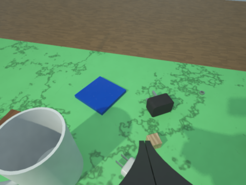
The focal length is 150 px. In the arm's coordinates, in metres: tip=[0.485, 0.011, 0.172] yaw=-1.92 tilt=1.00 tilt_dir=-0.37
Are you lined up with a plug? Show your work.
Plug: pixel (159, 104)
Going straight down, the gripper lands at: (138, 173)
Gap right in the picture ~ 0.045 m
Gap up in the picture ~ 0.114 m
Picture right, in the arm's axes = (cos(yaw), sin(yaw)) = (cos(-1.92), sin(-1.92)) = (-0.342, -0.940)
Picture up, in the arm's axes = (-sin(yaw), cos(yaw)) = (0.940, -0.342)
Move = gap right * picture right + gap up * picture up = 0.045 * (-0.342, -0.940) + 0.114 * (0.940, -0.342) = (0.092, -0.081) m
New position = tip + move = (0.485, 0.011) + (0.092, -0.081) = (0.577, -0.070) m
Length of the move = sqrt(0.092**2 + (-0.081)**2) = 0.123 m
Lined up (within 0.02 m)? 0.123 >= 0.02, so no
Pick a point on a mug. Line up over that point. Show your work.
Mug: pixel (35, 145)
Going straight down, the gripper lands at: (138, 173)
Gap right in the picture ~ -0.153 m
Gap up in the picture ~ 0.031 m
Picture right, in the arm's axes = (cos(yaw), sin(yaw)) = (cos(-1.92), sin(-1.92)) = (-0.342, -0.940)
Picture up, in the arm's axes = (-sin(yaw), cos(yaw)) = (0.940, -0.342)
Move = gap right * picture right + gap up * picture up = -0.153 * (-0.342, -0.940) + 0.031 * (0.940, -0.342) = (0.081, 0.133) m
New position = tip + move = (0.485, 0.011) + (0.081, 0.133) = (0.566, 0.144) m
Length of the move = sqrt(0.081**2 + 0.133**2) = 0.156 m
Lined up before moving (within 0.02 m)? 0.156 >= 0.02, so no
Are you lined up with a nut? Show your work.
Nut: pixel (201, 92)
Going straight down, the gripper lands at: (138, 173)
Gap right in the picture ~ 0.156 m
Gap up in the picture ~ 0.178 m
Picture right, in the arm's axes = (cos(yaw), sin(yaw)) = (cos(-1.92), sin(-1.92)) = (-0.342, -0.940)
Picture up, in the arm's axes = (-sin(yaw), cos(yaw)) = (0.940, -0.342)
Move = gap right * picture right + gap up * picture up = 0.156 * (-0.342, -0.940) + 0.178 * (0.940, -0.342) = (0.114, -0.208) m
New position = tip + move = (0.485, 0.011) + (0.114, -0.208) = (0.599, -0.197) m
Length of the move = sqrt(0.114**2 + (-0.208)**2) = 0.237 m
Lined up (within 0.02 m)? 0.237 >= 0.02, so no
